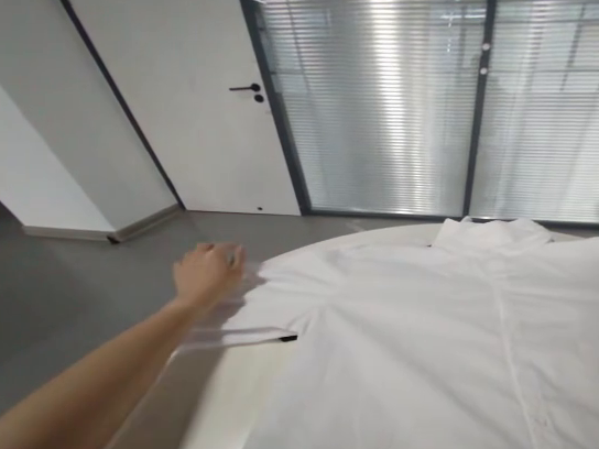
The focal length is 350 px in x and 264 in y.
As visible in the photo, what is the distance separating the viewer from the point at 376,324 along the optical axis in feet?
1.270

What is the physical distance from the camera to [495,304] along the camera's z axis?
14.89 inches

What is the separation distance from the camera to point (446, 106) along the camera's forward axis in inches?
187.51

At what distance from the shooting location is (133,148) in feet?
8.886

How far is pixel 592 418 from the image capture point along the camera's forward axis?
21.5cm

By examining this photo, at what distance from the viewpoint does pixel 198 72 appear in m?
2.229

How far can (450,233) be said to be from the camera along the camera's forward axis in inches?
21.30

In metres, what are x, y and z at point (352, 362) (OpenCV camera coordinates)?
(0.052, 0.188, 0.341)

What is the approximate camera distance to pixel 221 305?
1.684ft

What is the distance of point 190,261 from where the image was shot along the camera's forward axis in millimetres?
538
